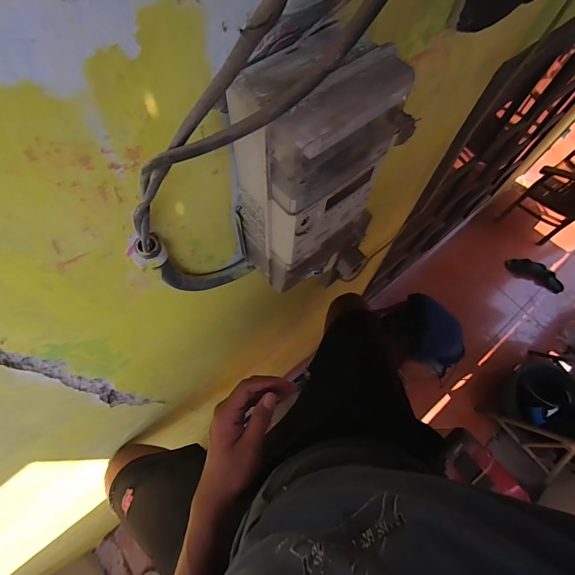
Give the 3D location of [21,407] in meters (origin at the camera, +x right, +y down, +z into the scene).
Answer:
(-0.306, 0.138, 0.378)

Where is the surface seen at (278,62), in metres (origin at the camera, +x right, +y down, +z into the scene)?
(-0.007, -0.172, 0.251)

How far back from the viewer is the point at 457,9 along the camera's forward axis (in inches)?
14.85

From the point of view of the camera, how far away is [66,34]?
17.3cm

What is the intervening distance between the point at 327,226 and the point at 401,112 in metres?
0.130

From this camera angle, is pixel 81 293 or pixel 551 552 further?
pixel 81 293

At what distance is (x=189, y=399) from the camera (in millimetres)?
862

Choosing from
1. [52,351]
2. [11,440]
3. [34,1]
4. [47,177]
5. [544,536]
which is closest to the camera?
[34,1]

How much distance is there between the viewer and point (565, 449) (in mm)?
1694

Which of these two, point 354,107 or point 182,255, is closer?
point 354,107

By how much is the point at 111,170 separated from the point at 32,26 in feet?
0.301

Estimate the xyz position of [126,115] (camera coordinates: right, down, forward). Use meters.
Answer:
(-0.109, -0.117, 0.223)

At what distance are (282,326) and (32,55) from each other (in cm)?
85.4

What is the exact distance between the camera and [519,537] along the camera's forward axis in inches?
7.43

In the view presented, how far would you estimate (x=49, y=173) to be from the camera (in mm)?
219

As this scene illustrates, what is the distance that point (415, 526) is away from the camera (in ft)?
0.741

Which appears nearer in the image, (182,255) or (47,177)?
(47,177)

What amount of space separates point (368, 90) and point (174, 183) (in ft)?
0.582

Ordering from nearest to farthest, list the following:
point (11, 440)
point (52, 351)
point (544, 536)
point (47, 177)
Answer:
point (544, 536), point (47, 177), point (52, 351), point (11, 440)

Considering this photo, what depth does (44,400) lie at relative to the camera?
0.399 m

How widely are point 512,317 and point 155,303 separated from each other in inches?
109.30

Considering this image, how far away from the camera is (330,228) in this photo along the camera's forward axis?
0.376m

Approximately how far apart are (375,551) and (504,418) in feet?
7.497
